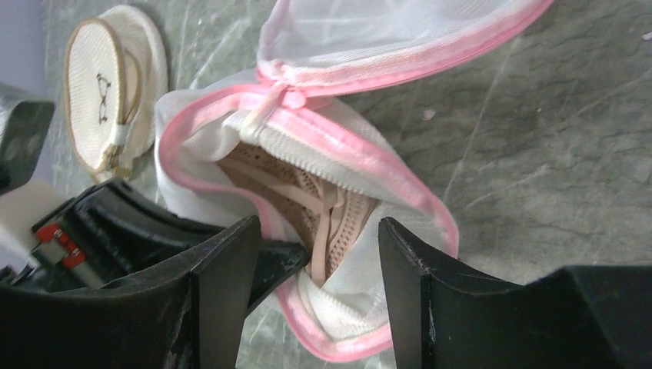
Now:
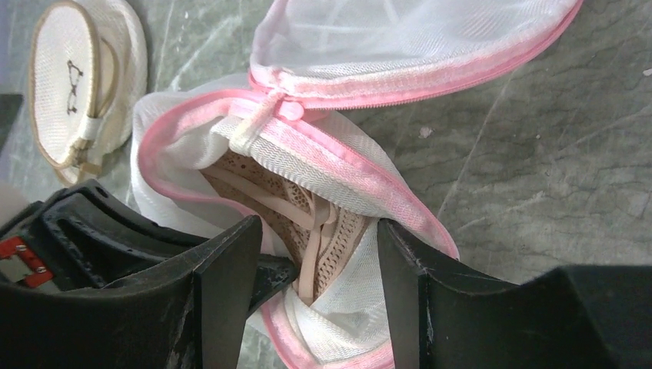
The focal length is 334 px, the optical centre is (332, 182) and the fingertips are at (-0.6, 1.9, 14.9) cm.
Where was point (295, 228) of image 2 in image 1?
[308, 214]
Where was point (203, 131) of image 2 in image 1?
[216, 125]
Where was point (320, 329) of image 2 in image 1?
[331, 309]
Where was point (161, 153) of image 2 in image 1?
[179, 147]
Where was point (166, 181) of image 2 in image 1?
[186, 173]
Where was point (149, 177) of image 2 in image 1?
[170, 170]
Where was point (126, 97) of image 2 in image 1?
[149, 103]
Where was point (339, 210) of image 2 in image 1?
[345, 193]
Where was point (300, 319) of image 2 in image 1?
[313, 300]
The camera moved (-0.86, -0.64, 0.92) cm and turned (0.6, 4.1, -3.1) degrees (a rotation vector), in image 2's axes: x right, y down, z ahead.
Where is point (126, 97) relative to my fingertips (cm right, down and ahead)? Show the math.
Match in image 1: (149, 103)
Lens distortion: small
Without the rotation = (149, 103) rotated by (-0.6, -4.1, 3.1) degrees = (122, 93)
Disparity in x = 122 − 126 = -4 px, too small to triangulate
Estimated depth ≈ 30.4 cm
Right of the camera ≈ -18.9 cm
Down from the camera ≈ -7.9 cm
From the fingertips = (right, down, depth) − fingertips = (-18.9, -7.9, 30.4) − (-0.6, 1.9, 14.9) = (-18.3, -9.8, 15.5) cm
Between the fingers? no
